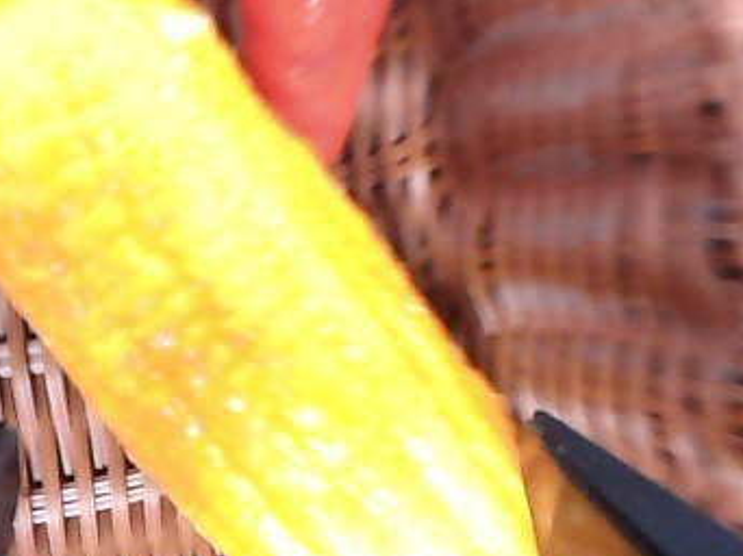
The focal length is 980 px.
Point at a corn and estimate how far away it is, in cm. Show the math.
Pixel: (213, 402)
Edge pixels: (120, 440), (379, 238)
Size in pixels = √((379 - 120)² + (440 - 238)²) = 328 px
Actual size ≈ 4.5 cm
Depth = focal length × actual size / size in pixels = 980 × 4.5 / 328 = 13.4 cm
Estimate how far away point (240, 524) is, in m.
0.131
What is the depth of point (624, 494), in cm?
9.8
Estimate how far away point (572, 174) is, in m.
0.154
